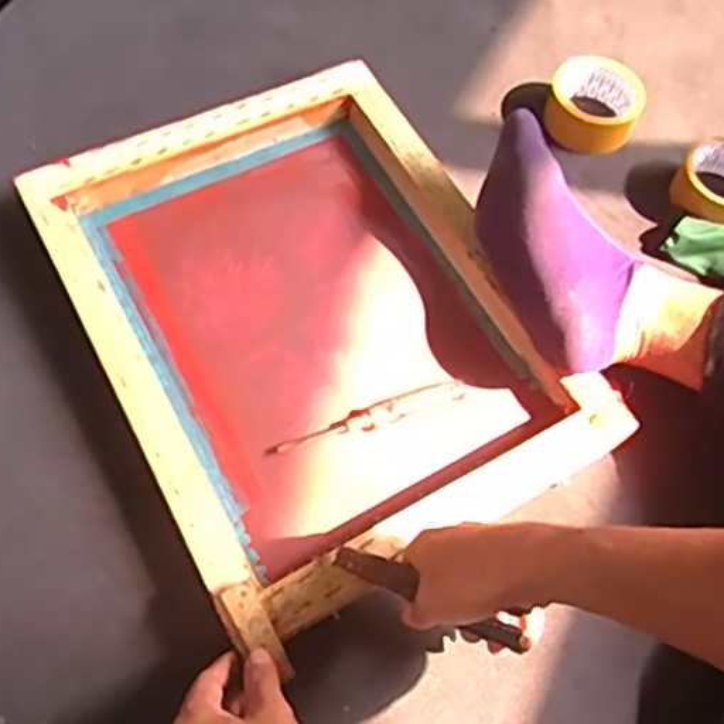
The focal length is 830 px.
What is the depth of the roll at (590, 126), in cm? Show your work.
Endpoints: (545, 104), (645, 104)
Physical size ≈ 10.5 cm
Size in pixels = 645 - 545 = 100 px
Distance from the camera = focal length * physical size / size in pixels = 830 * 10.5 / 100 = 87.2 cm
